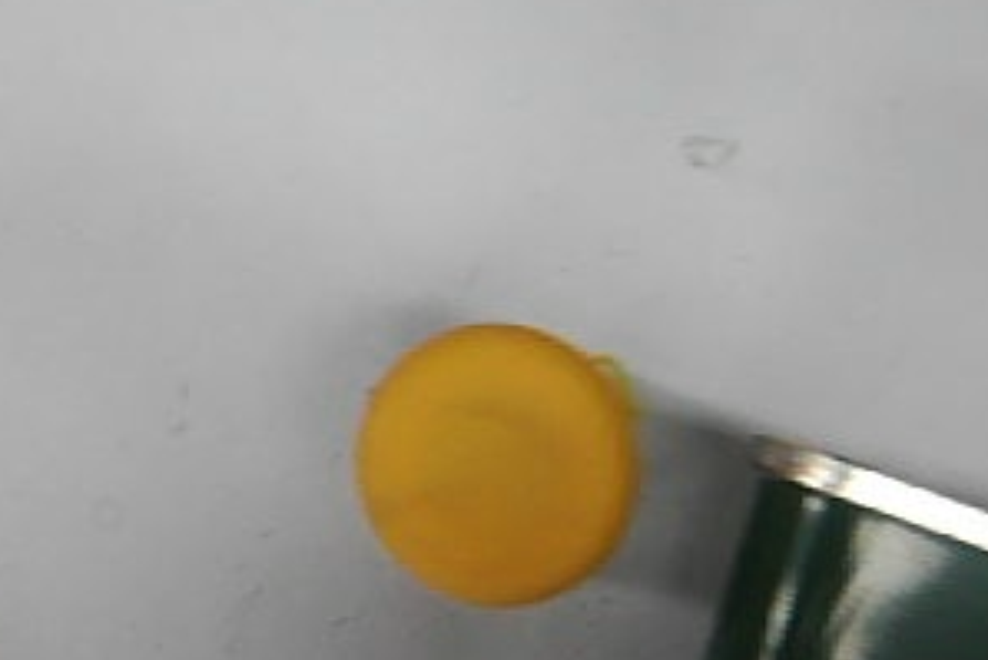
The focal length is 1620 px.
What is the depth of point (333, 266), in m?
0.29
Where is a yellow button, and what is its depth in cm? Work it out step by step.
Location: (498, 432)
Endpoints: (359, 465), (638, 465)
Apparent size = 638 - 359 = 279 px
Physical size: about 3.8 cm
Distance from the camera = focal length * physical size / apparent size = 1620 * 3.8 / 279 = 22.1 cm
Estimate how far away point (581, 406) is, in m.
0.22
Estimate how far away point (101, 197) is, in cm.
29.2
